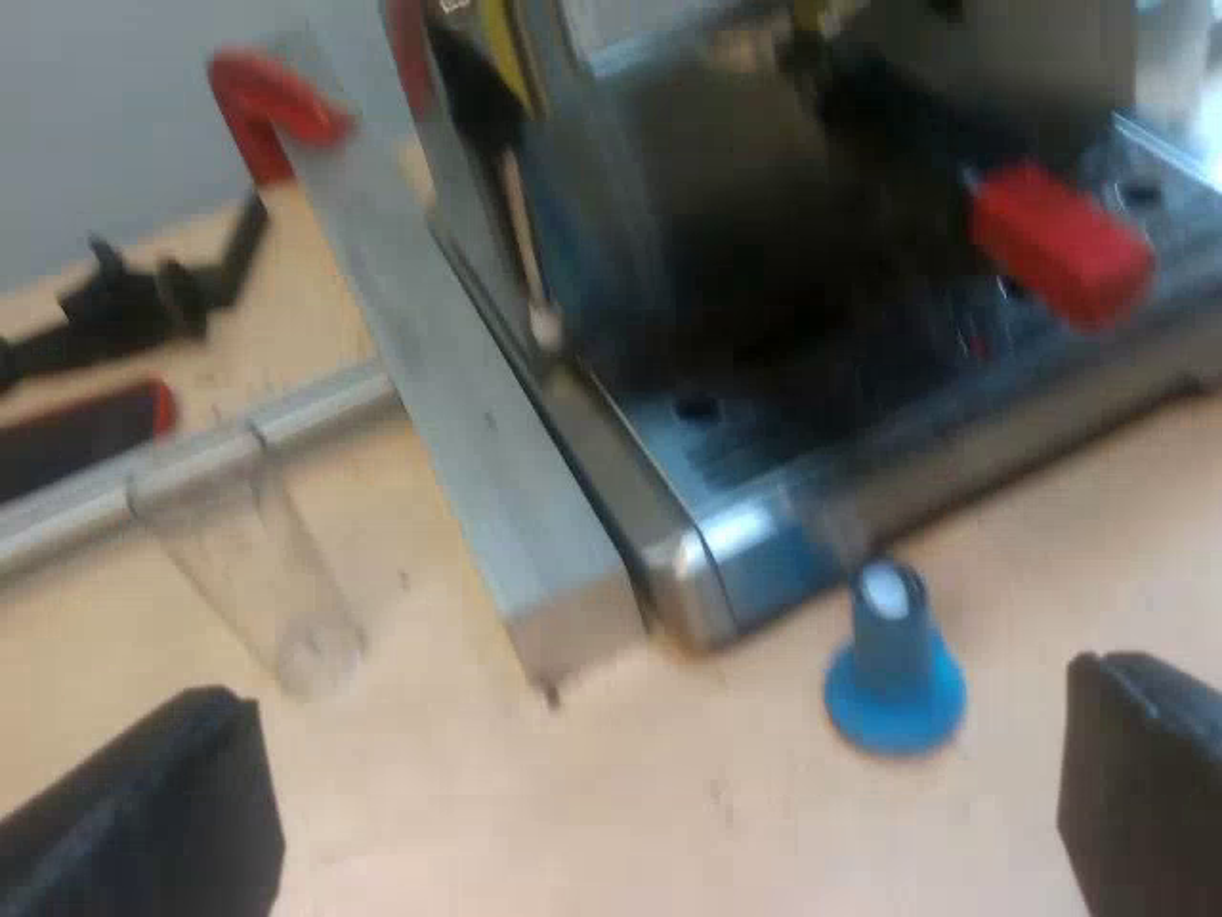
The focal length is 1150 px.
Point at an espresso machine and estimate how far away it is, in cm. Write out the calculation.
Location: (707, 211)
Edges: (496, 349), (1136, 63)
Apparent size = sqrt((1136 - 496)^2 + (349 - 63)^2) = 701 px
Real size ≈ 32.2 cm
Depth = focal length * real size / apparent size = 1150 * 32.2 / 701 = 52.8 cm
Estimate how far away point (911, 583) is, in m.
0.381
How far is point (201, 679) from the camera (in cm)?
50.3
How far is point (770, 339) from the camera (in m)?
0.495
